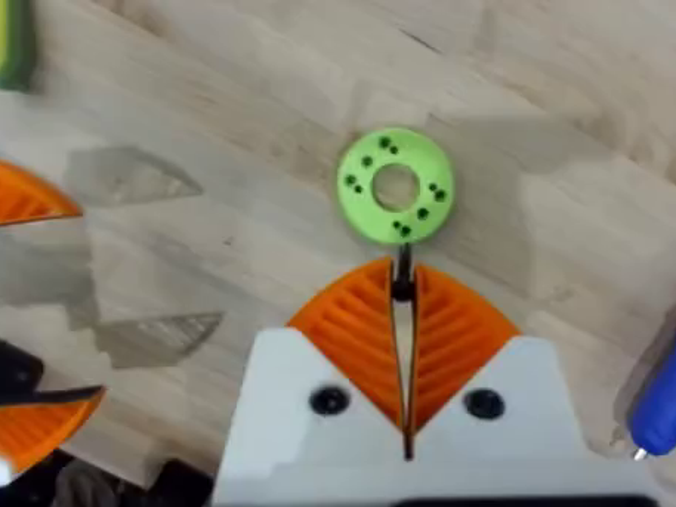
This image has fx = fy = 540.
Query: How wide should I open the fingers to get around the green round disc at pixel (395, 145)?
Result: Approximately 3.4 inches
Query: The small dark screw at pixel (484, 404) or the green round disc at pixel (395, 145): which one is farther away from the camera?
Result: The green round disc
